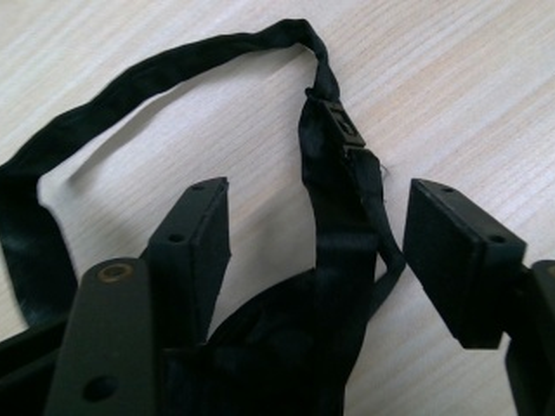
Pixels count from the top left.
Operator: How far does the small black buckle near (344, 125) lie from the point of view of this shot, in millimetres? No need to be exact.
Robot: ~110 millimetres
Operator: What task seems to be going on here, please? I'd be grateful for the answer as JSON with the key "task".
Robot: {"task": "the gripper appears to be reaching to grasp a black fabric item lying on a surface"}
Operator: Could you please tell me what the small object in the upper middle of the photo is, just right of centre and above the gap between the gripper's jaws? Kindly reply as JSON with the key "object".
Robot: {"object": "small dark buckle or clasp"}
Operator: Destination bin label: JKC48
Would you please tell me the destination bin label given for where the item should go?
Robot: JKC48
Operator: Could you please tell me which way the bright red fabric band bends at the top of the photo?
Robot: The band is black; it bends downward.
Operator: Say how far the black strap near (333, 215) is from the small black buckle near (344, 125). Give it in millimetres. No need to be exact.
Robot: ~35 millimetres
